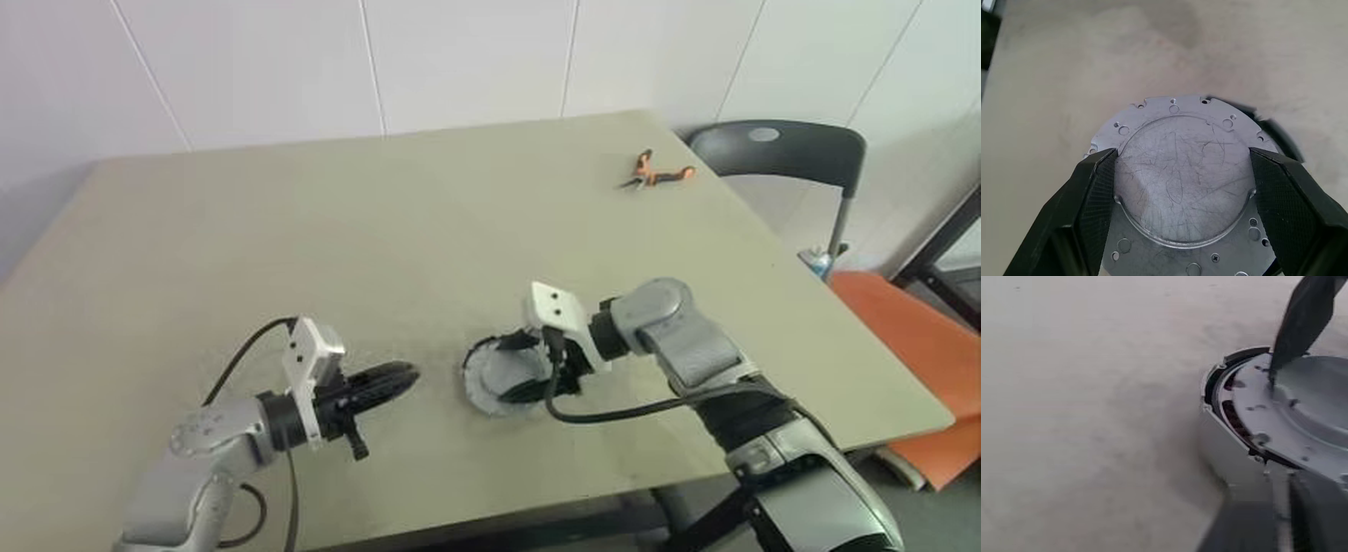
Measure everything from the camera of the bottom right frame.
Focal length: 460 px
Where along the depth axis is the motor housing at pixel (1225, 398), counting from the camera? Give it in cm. 19.9 cm, roughly.
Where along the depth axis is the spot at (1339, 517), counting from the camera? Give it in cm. 7.0 cm, roughly.
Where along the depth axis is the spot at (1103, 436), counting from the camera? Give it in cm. 21.5 cm, roughly.
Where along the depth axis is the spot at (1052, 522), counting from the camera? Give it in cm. 17.5 cm, roughly.
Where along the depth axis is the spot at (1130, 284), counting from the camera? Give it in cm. 34.4 cm, roughly.
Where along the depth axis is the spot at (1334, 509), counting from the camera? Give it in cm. 7.2 cm, roughly.
